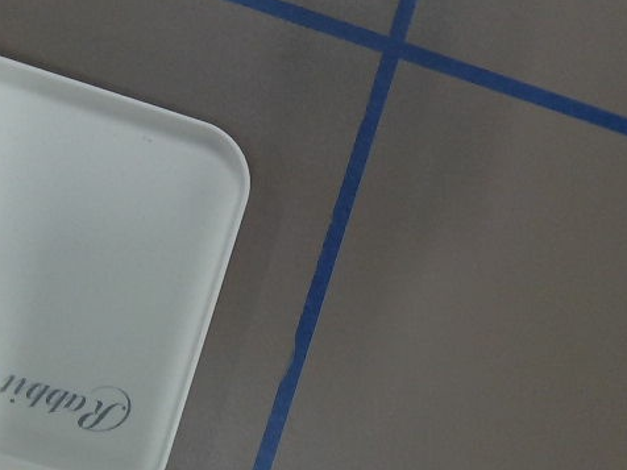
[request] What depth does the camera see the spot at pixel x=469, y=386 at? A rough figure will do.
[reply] 37 cm.
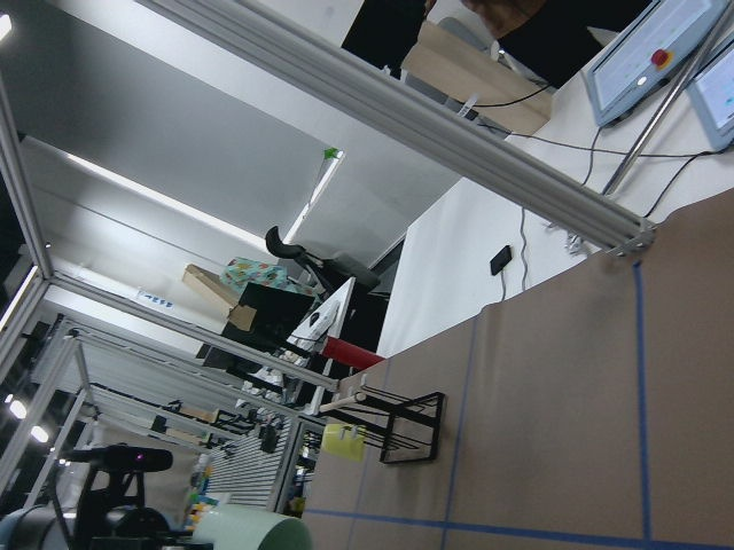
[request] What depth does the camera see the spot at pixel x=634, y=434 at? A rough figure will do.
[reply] 61 cm.
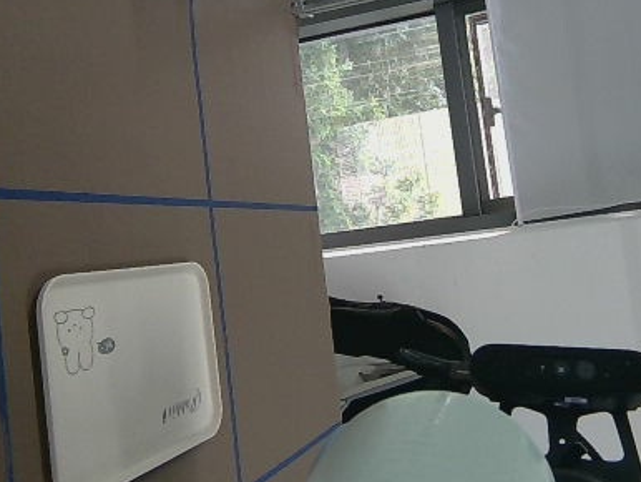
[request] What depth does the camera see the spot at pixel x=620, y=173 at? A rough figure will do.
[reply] 239 cm.
